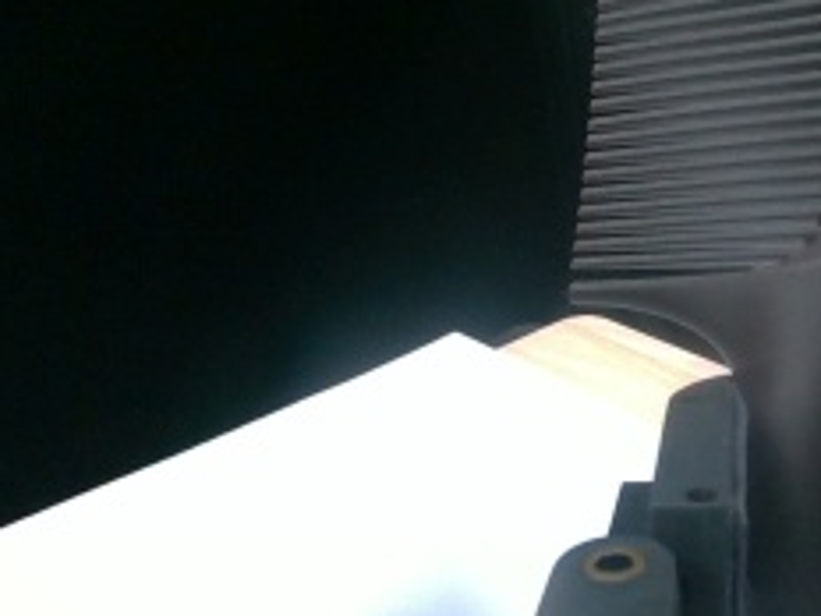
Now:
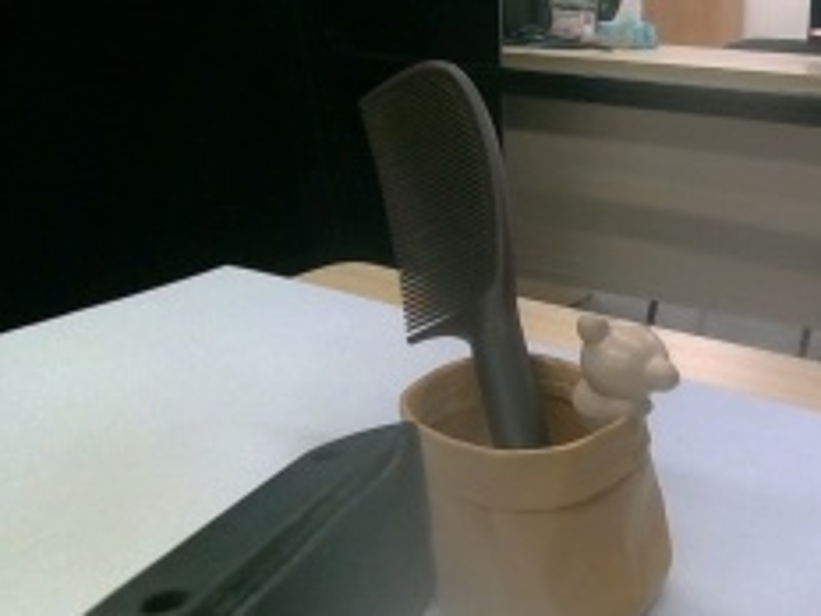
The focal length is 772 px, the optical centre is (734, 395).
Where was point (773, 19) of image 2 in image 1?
out of view
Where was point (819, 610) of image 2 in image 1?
out of view
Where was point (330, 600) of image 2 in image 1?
on the gripper
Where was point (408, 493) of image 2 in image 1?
on the gripper
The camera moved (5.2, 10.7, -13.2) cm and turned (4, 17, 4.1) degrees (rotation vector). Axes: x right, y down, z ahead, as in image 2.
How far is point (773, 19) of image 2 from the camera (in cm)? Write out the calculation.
In image 1: out of view, so can't triangulate
Depth by eye ~ 263.7 cm
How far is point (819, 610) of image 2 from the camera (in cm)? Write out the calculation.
In image 1: out of view, so can't triangulate
Depth by eye ~ 27.3 cm
